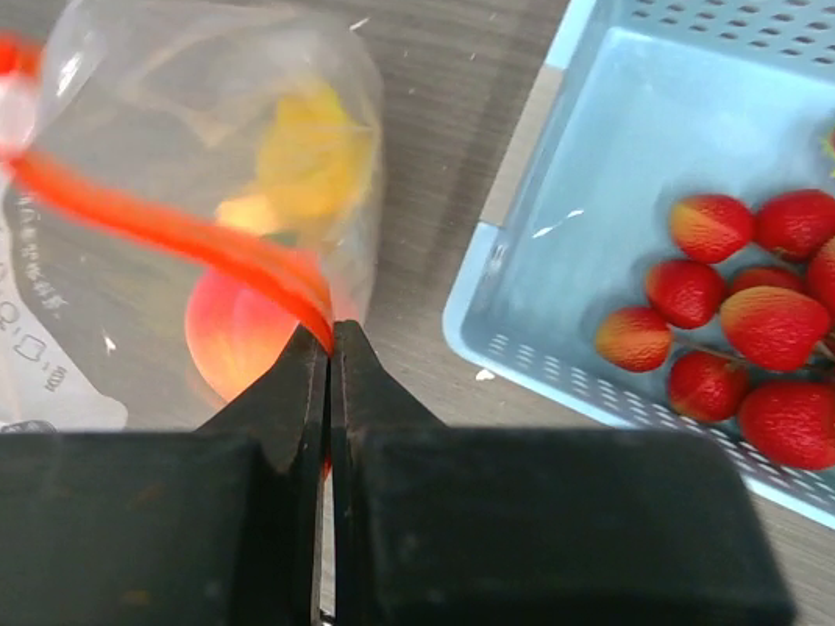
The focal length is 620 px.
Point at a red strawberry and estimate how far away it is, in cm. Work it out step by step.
Position in the image: (788, 419)
Edges: (792, 381), (792, 465)
Size in the image = 465 - 381 = 84 px
Physical size ≈ 3.7 cm
Distance = focal length × physical size / size in the image = 620 × 3.7 / 84 = 27.3 cm
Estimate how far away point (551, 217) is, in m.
0.362
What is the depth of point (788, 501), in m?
0.253
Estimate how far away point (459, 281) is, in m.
0.299
